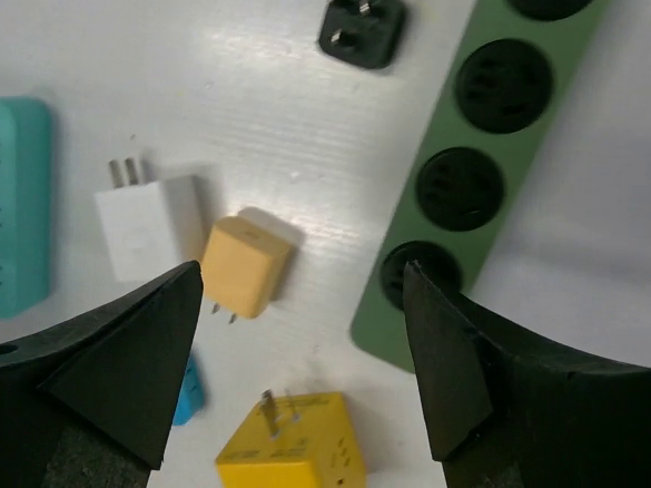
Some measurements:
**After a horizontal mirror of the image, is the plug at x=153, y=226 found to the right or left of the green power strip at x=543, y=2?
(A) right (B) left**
(A)

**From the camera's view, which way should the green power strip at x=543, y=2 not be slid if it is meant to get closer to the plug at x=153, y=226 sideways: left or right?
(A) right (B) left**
(A)

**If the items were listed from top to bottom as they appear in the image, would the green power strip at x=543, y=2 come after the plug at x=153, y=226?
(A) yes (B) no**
(B)

